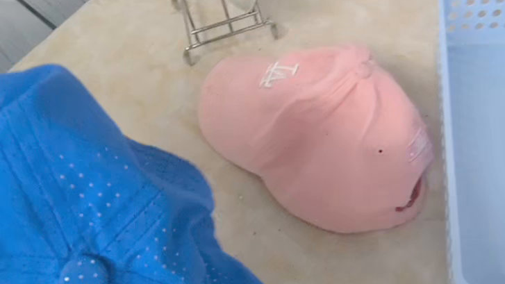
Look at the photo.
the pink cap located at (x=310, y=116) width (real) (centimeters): 21.9
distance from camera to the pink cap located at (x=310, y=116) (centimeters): 42.5
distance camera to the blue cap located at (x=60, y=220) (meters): 0.145
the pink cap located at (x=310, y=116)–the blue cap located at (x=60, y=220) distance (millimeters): 311
